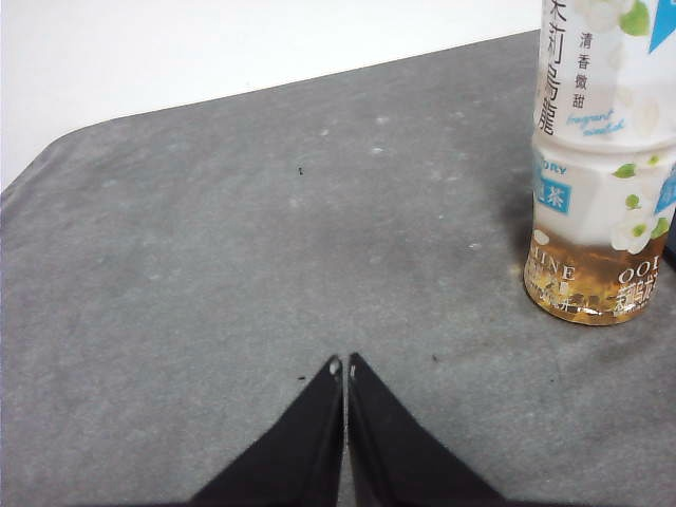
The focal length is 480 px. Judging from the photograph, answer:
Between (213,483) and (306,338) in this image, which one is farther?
(306,338)

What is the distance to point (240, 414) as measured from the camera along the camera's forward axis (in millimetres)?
250

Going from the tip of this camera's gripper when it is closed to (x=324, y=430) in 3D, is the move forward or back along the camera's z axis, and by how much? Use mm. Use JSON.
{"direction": "back", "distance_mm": 38}

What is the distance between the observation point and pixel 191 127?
1.980ft

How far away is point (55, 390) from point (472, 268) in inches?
10.41

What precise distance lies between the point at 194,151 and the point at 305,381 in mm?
367

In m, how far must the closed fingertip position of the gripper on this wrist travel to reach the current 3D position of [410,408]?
0.125

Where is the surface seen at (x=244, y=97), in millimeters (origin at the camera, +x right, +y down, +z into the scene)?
(-139, -214, 658)

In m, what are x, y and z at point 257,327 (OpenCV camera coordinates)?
(-0.055, 0.046, 0.299)

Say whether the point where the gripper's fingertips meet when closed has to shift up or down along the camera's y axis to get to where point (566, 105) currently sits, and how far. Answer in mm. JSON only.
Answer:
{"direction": "up", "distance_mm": 91}

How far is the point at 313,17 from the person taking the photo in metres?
0.628

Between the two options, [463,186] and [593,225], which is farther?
[463,186]

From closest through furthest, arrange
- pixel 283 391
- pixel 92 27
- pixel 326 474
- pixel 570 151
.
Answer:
1. pixel 326 474
2. pixel 570 151
3. pixel 283 391
4. pixel 92 27

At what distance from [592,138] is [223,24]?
55.5 centimetres

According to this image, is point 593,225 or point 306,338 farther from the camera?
point 306,338

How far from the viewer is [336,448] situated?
10.3 cm

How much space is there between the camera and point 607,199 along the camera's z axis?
0.695ft

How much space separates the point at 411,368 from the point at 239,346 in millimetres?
105

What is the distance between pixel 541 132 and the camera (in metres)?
0.214

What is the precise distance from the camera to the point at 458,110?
19.70 inches

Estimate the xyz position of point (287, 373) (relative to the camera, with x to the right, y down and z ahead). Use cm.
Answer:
(-3.2, 6.6, 26.6)

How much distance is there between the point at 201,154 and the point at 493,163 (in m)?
0.311

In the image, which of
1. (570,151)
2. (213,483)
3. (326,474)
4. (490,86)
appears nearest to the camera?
(213,483)

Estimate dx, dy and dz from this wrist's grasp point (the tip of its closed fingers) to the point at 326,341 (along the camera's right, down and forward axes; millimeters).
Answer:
(-12, 22, 156)

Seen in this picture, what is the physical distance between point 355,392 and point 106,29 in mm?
676

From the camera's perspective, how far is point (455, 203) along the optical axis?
1.208ft

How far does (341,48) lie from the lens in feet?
2.141
